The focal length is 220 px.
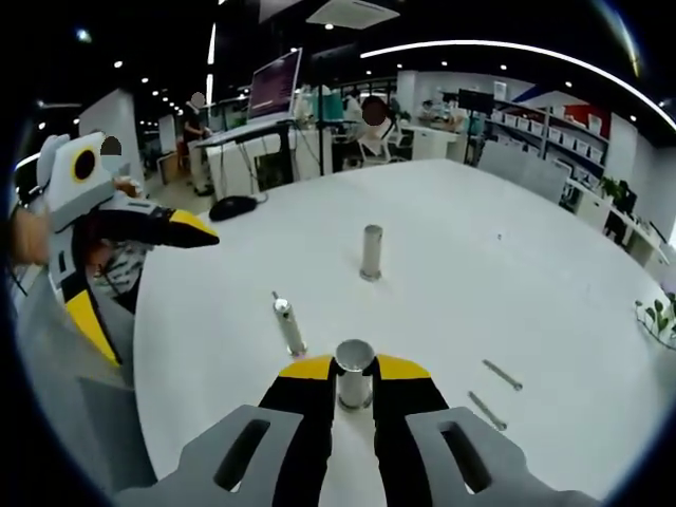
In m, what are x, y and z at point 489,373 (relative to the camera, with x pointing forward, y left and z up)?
(0.157, -0.131, -0.107)

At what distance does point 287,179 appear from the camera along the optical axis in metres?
0.845

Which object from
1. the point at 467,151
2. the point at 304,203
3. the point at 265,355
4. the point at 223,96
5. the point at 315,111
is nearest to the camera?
the point at 265,355

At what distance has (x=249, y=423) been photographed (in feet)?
0.156

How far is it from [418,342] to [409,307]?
4.5cm

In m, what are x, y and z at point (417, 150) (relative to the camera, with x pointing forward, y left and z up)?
(3.108, -1.079, 1.683)

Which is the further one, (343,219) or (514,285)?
(343,219)

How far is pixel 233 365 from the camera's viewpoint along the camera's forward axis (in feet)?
0.556

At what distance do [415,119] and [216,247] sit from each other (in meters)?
5.603

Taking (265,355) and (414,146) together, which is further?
(414,146)

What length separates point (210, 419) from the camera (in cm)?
12.2

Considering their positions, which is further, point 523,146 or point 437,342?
point 523,146

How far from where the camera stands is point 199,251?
1.045 ft

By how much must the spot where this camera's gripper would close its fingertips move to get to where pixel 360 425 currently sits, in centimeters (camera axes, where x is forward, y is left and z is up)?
(0.8, -0.5, -6.4)

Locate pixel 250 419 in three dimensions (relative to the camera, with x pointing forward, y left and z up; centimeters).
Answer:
(4.9, 2.9, -4.8)

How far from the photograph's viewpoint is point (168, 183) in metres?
3.650

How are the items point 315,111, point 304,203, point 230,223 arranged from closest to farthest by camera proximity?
1. point 230,223
2. point 304,203
3. point 315,111

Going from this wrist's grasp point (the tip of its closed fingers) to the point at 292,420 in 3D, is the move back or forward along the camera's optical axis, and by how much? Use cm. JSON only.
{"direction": "back", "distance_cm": 7.4}

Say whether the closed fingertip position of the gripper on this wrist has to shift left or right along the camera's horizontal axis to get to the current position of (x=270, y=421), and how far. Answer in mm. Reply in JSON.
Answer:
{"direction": "left", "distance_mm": 27}

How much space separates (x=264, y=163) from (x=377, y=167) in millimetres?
1809

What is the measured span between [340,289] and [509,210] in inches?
19.88

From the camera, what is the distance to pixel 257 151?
5.631 feet

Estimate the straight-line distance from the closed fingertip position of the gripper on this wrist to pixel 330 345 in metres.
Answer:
0.075

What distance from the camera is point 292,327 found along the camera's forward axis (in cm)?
16.3

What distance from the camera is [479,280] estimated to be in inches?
10.30

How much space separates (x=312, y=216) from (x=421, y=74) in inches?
245.84

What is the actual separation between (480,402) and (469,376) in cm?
2.9
